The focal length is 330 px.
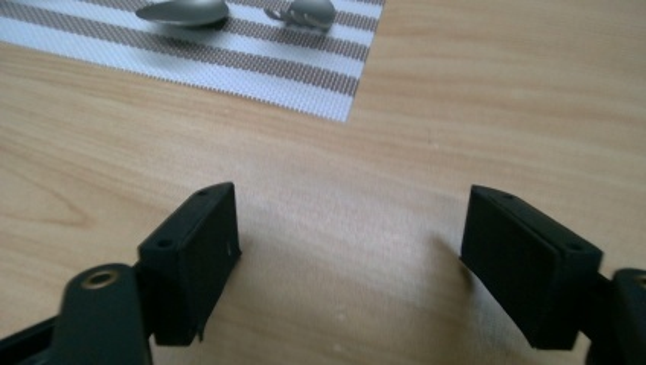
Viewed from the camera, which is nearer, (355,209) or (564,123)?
(355,209)

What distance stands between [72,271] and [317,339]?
3.01 inches

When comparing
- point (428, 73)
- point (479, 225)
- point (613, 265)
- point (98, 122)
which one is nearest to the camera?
point (479, 225)

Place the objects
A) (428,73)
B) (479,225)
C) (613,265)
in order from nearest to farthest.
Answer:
(479,225)
(613,265)
(428,73)

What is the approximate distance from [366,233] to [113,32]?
0.492ft

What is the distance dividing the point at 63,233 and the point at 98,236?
0.45 inches

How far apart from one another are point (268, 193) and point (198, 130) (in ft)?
0.132

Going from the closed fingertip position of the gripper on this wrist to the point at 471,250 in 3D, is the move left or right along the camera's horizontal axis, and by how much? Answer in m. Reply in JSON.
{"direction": "right", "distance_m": 0.031}

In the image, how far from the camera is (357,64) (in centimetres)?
14.9

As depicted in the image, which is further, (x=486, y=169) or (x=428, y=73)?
(x=428, y=73)

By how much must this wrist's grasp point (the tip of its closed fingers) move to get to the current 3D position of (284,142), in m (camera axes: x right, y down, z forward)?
(-0.023, -0.022, 0.014)

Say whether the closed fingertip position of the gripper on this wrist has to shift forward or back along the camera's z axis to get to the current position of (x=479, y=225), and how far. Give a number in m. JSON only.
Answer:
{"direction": "back", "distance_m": 0.028}

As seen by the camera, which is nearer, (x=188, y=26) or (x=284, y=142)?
(x=284, y=142)

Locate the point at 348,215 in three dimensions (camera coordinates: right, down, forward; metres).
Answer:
(0.009, 0.011, 0.112)

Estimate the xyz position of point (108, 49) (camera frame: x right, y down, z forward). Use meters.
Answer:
(-0.097, -0.060, 0.149)

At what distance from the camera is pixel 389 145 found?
0.128 meters

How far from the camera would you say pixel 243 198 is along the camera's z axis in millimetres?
114

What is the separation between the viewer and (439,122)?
0.134 meters

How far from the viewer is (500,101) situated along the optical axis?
14.2 centimetres

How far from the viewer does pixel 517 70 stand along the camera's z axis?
152 mm

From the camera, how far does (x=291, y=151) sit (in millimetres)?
124

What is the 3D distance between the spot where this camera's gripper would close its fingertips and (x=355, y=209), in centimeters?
0.4

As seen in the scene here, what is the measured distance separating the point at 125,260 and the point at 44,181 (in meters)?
0.045

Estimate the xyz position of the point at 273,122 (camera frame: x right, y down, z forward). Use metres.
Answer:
(-0.019, -0.024, 0.131)

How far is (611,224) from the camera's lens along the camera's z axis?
11.4 cm

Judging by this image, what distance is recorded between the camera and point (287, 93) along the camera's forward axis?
13.8cm

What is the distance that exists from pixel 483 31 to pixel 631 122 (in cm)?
7.6
